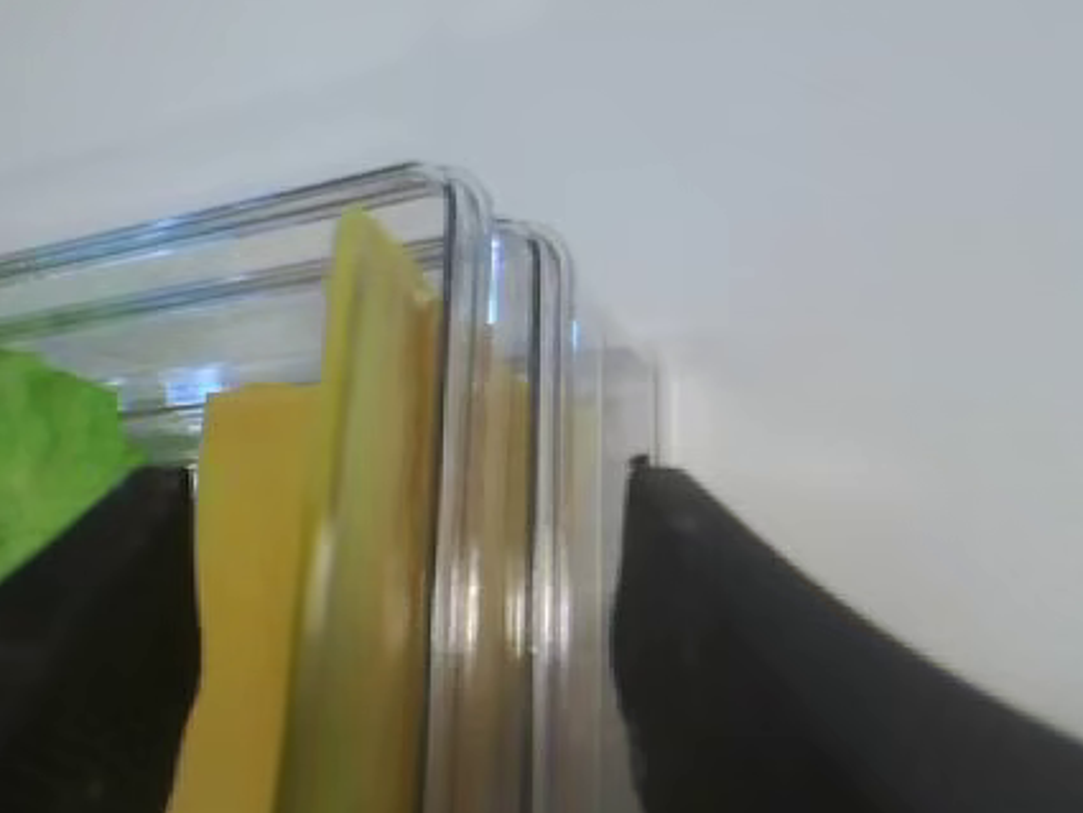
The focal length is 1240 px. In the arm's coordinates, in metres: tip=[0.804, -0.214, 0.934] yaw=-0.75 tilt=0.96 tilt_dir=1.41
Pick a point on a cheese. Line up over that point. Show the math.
Cheese: at (365, 572)
Spot straight below the gripper: (795, 644)
Offset right in the picture: about -0.014 m
Offset up in the picture: about 0.001 m
Picture right, in the arm's axes = (cos(yaw), sin(yaw)) = (cos(-0.75), sin(-0.75)) = (0.732, -0.682)
Picture up, in the arm's axes = (-sin(yaw), cos(yaw)) = (0.682, 0.732)
Move = offset right * picture right + offset up * picture up = -0.014 * (0.732, -0.682) + 0.001 * (0.682, 0.732) = (-0.010, 0.010) m
New position = tip + move = (0.804, -0.214) + (-0.010, 0.010) = (0.794, -0.204) m
Distance to move = sqrt((-0.010)^2 + 0.010^2) = 0.014 m
Lined up before the move (within 0.02 m)? 0.014 < 0.02, so yes
